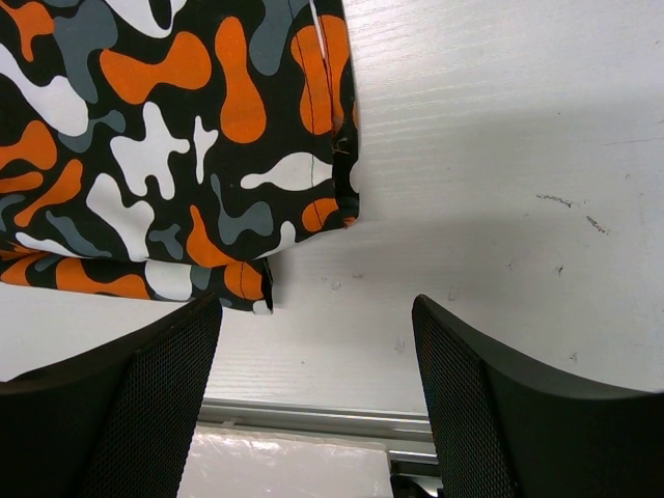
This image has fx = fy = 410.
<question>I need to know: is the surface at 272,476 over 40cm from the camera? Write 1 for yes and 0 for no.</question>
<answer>0</answer>
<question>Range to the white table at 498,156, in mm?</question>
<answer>174mm or so.</answer>
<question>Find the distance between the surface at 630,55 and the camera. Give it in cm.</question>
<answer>About 14.6cm from the camera.</answer>
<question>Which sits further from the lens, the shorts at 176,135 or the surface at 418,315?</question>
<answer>The shorts at 176,135.</answer>
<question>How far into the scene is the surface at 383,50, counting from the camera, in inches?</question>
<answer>I'd estimate 6.5in.</answer>
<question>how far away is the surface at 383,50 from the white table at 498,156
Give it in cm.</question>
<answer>Around 6.6cm, point to point.</answer>
